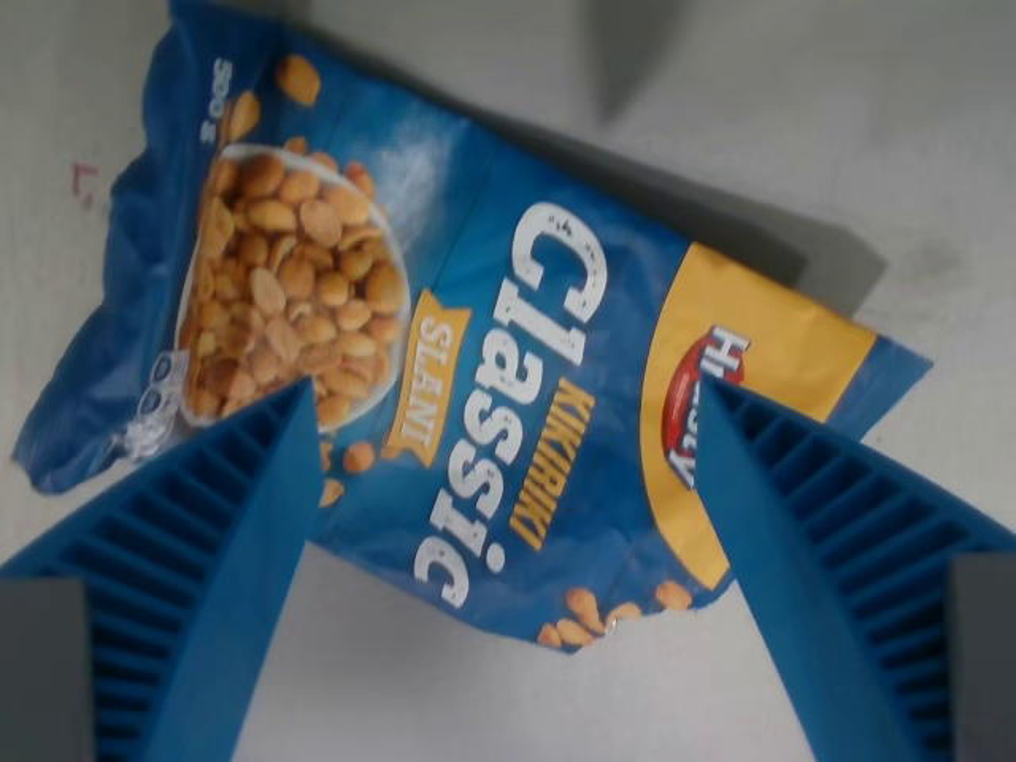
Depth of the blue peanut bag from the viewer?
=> 276 mm
